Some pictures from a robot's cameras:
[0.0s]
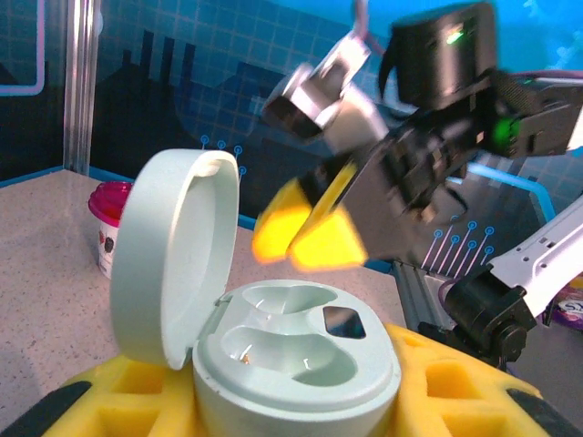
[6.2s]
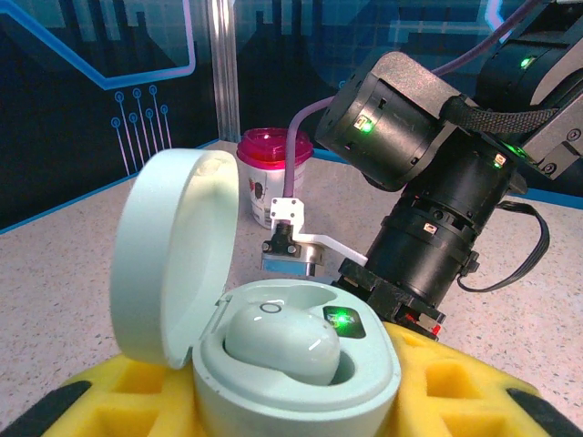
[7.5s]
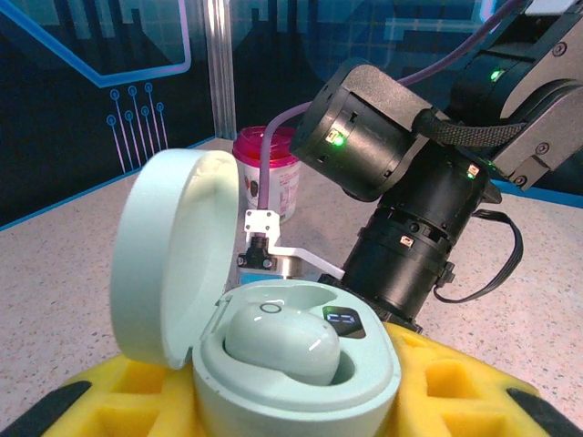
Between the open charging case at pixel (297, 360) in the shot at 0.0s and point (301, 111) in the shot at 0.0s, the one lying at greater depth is point (301, 111) in the shot at 0.0s.
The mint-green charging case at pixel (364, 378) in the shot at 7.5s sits 58 mm from the camera.
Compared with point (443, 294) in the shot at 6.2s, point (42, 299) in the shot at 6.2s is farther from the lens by 131 mm.
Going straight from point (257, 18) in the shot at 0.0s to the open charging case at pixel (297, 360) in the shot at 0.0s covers 702 mm.
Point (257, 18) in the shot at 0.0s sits 644 mm from the camera.
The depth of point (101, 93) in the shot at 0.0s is 731 mm.
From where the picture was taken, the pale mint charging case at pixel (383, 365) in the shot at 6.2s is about 62 mm away.
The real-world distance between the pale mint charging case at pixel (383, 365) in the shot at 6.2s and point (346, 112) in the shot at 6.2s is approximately 153 mm.
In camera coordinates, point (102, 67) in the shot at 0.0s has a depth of 712 mm.
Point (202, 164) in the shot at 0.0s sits 63 mm from the camera.
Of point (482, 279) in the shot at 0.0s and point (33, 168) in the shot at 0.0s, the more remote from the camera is point (33, 168) in the shot at 0.0s.
